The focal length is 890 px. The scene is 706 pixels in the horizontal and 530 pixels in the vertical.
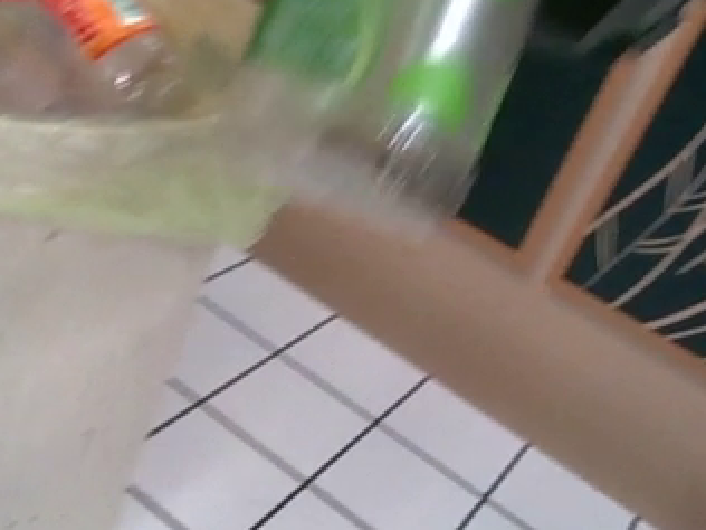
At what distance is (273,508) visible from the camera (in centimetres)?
57.6

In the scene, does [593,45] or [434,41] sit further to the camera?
[593,45]

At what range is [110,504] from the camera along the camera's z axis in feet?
1.563

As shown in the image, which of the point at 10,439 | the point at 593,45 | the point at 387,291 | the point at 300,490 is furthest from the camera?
the point at 387,291

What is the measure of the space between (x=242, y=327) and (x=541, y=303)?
256 millimetres

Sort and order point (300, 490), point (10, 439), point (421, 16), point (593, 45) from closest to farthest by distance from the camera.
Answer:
1. point (421, 16)
2. point (593, 45)
3. point (10, 439)
4. point (300, 490)

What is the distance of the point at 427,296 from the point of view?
820mm

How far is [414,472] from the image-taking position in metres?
0.654

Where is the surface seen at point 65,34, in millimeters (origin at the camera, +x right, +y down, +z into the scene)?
(-128, -102, 394)

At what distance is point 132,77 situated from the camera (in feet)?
1.453

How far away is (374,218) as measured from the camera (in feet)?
0.707

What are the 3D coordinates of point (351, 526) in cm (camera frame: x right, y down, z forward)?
(-0.1, 17.7, 58.7)

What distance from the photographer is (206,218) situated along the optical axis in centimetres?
34.8

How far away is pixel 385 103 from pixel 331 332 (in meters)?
0.575

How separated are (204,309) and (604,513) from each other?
360 mm

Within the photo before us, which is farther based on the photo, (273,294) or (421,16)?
(273,294)

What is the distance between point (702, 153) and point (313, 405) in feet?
1.127

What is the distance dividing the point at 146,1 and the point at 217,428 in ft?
0.965

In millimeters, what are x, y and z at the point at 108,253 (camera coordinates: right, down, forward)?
(-92, -4, 327)

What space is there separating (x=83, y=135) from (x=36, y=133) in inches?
0.60

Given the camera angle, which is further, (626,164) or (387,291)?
(387,291)

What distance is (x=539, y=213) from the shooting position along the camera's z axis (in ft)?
2.451

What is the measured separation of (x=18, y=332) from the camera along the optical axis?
329 millimetres
